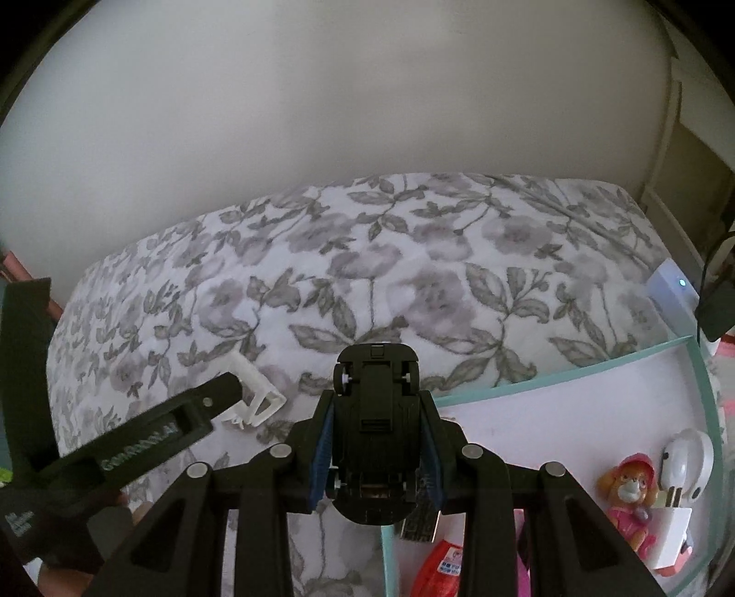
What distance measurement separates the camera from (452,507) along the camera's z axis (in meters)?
0.06

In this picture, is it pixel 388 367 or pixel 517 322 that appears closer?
pixel 388 367

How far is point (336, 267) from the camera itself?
0.26 m

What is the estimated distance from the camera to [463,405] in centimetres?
17.5

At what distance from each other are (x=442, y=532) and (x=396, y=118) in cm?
42.9

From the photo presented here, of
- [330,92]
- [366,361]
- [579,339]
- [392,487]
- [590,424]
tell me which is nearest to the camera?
[392,487]

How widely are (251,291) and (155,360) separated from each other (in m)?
0.14

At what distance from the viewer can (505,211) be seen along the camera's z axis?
0.27 metres

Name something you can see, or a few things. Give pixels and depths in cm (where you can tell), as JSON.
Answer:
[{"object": "blue light", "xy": [673, 287]}, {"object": "white charger plug", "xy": [680, 487]}, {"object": "black toy car", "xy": [375, 413], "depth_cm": 10.0}, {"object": "red packet", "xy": [441, 570]}, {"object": "teal-rimmed tray", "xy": [576, 417], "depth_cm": 15.2}]

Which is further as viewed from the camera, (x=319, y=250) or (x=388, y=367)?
(x=319, y=250)

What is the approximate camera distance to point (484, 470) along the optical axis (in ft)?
0.22

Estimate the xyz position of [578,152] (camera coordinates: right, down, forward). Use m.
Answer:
(0.313, -0.260, 0.284)

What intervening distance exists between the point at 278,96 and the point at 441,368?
1.258ft

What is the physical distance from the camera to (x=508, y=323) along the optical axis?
0.20 meters

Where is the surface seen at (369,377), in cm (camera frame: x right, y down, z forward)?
(-0.1, 2.0, 10.7)

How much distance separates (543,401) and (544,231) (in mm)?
180

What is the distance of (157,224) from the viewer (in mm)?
429

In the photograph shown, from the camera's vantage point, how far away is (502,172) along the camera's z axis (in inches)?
13.63
